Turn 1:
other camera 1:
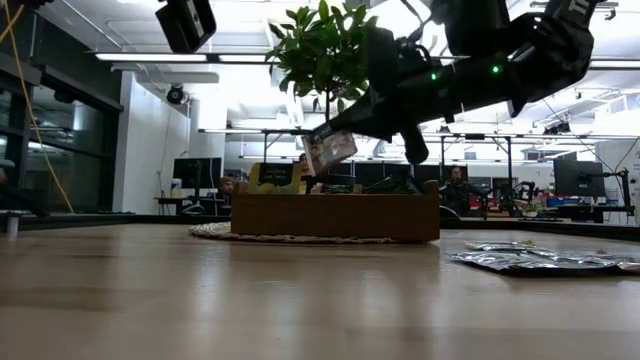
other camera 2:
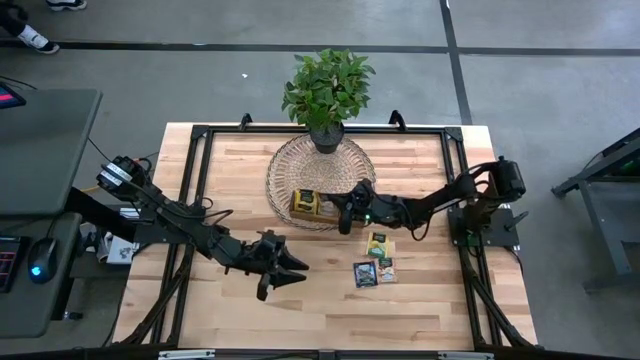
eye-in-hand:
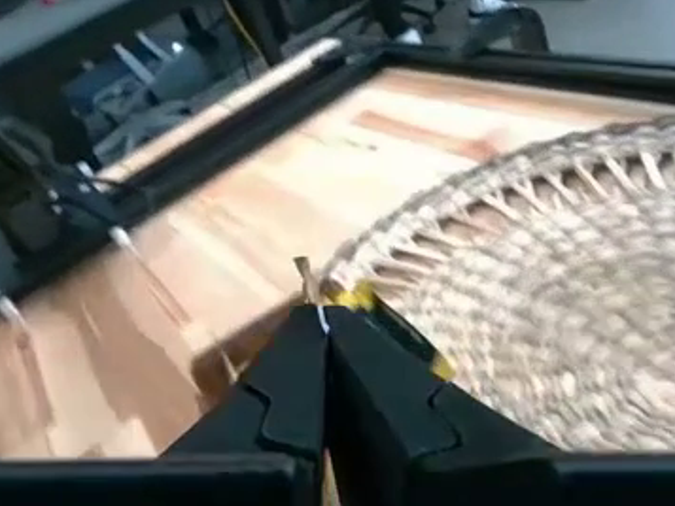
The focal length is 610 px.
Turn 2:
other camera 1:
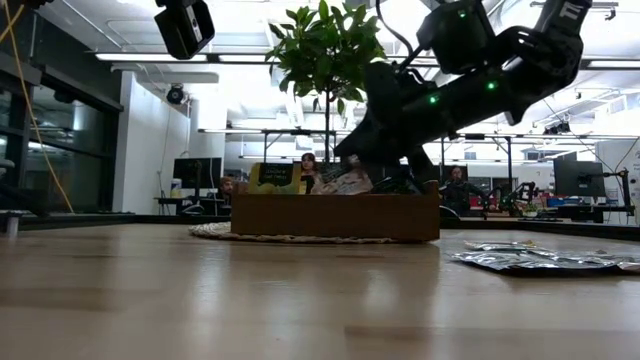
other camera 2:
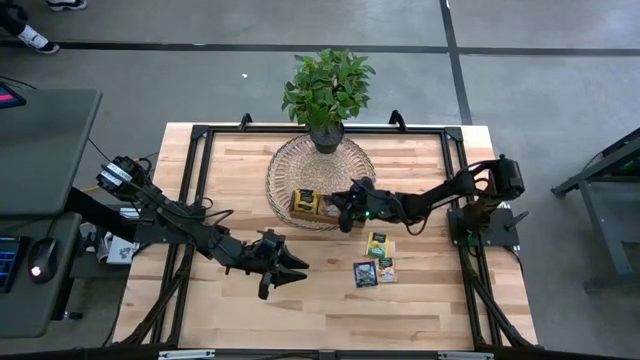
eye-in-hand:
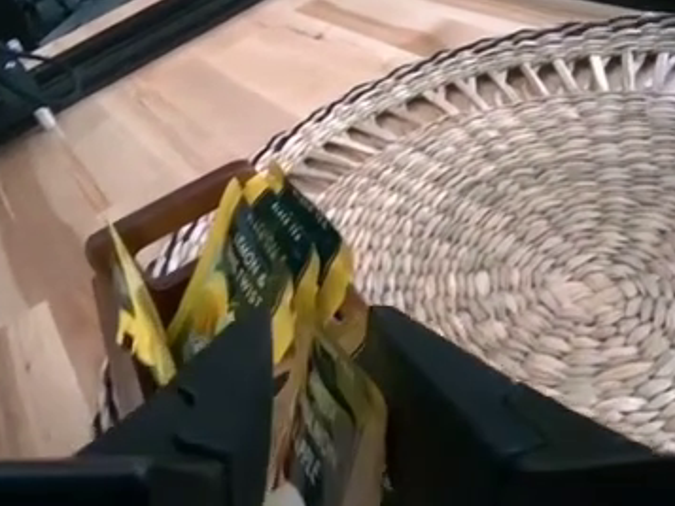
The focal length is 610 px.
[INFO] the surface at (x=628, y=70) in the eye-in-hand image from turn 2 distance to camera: 12.4 inches
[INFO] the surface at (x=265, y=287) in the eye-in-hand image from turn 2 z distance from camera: 7.1 inches
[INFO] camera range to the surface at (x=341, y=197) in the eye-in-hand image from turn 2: 11.7 inches
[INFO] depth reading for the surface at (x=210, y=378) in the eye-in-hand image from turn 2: 2.9 inches
